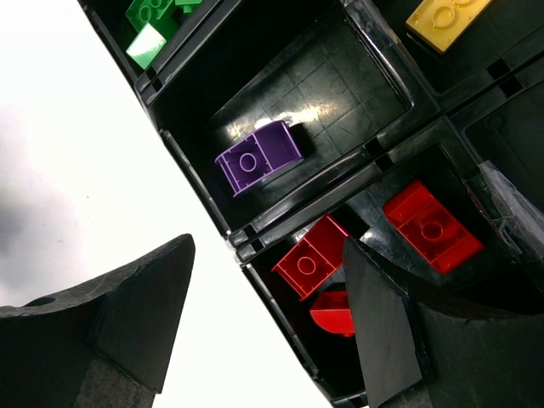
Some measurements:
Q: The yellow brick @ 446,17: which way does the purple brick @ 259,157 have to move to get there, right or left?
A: right
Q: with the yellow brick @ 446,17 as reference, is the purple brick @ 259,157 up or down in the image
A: down
